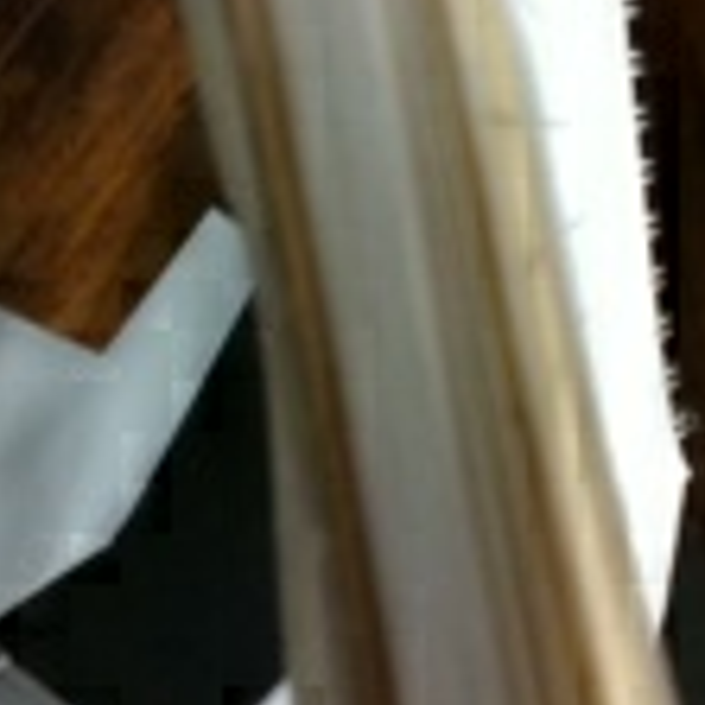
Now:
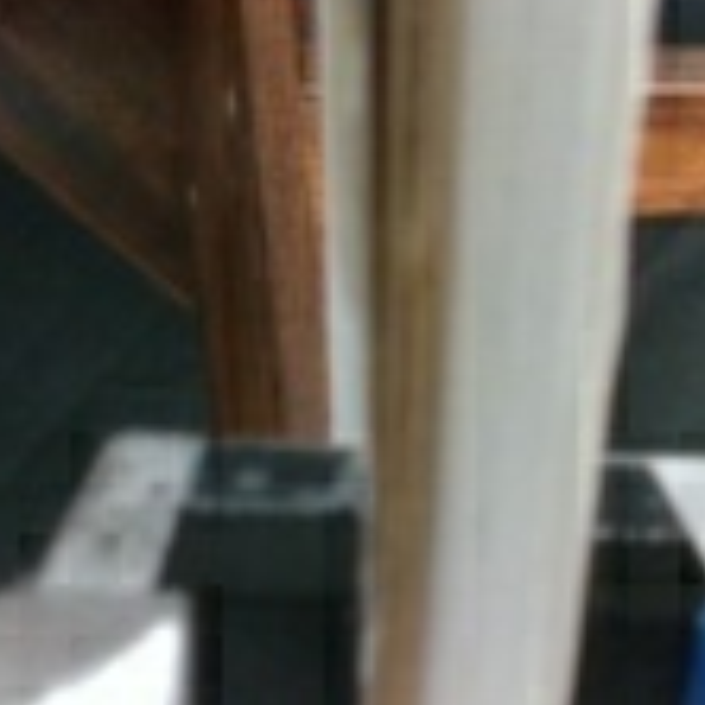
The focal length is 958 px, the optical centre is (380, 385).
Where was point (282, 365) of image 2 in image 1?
out of view
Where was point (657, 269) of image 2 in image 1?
out of view
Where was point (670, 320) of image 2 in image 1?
out of view
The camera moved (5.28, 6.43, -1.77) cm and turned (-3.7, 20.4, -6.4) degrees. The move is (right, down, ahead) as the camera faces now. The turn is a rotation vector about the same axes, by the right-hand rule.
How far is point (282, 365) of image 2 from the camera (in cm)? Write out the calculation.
Same point in image 1: out of view, so can't triangulate
Estimated depth ≈ 22.8 cm
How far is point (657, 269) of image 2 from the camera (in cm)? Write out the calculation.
Same point in image 1: out of view, so can't triangulate
Estimated depth ≈ 65.2 cm
